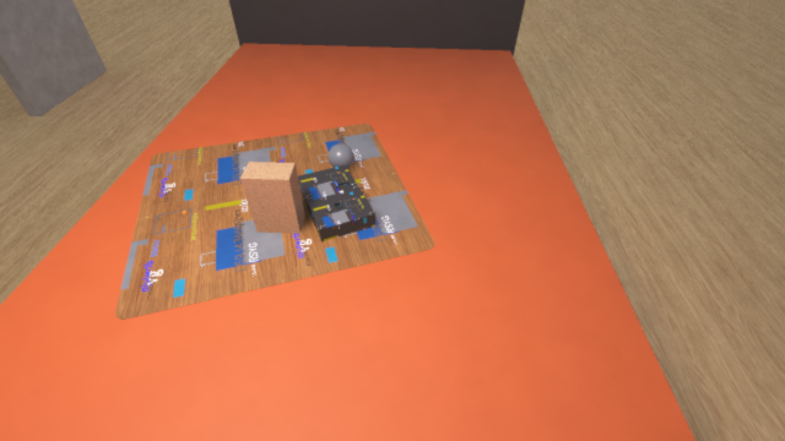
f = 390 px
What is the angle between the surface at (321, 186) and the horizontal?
around 0°
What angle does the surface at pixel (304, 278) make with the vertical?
around 88°
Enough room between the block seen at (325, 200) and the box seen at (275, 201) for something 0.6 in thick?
no
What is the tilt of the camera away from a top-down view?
around 47°
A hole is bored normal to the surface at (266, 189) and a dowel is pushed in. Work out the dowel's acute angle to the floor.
around 0°
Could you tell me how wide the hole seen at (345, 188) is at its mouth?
around 1.1 in
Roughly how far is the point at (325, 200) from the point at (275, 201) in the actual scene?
around 3.1 in
